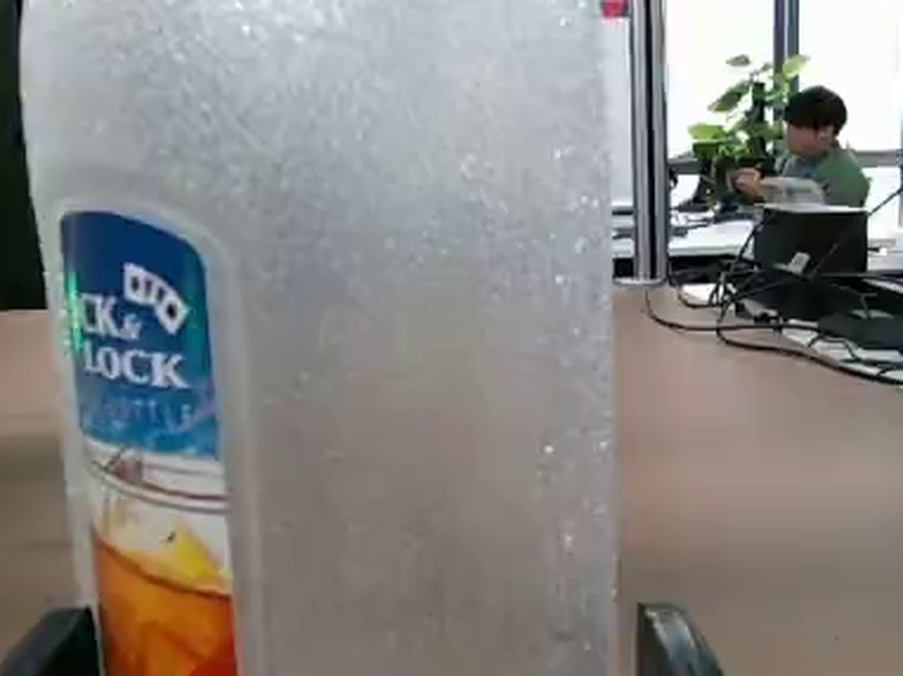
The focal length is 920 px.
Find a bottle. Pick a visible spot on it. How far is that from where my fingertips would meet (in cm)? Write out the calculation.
Where the fingertips would meet: at (376, 615), depth ≈ 15.6 cm
Bottle: at (341, 294), depth ≈ 11.4 cm
Ahead = object depth − fingertip depth = 11.4 − 15.6 = -4.2 cm
Right of the fingertips ≈ -0.2 cm
Down from the fingertips ≈ -5.5 cm
Total distance = √(ahead² + right² + down²) = √((-4.2)² + (-0.2)² + (-5.5)²) = 6.9 cm
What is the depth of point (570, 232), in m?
0.126
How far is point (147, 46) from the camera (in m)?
0.112
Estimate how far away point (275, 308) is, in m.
0.113
